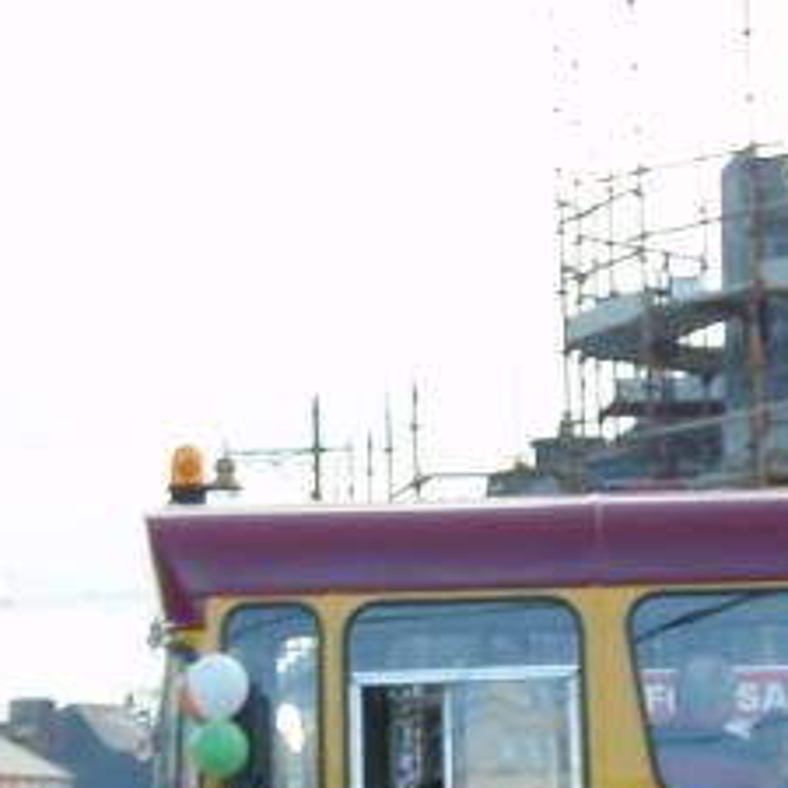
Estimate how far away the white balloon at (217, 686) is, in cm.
1130.5
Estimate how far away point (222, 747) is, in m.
11.344
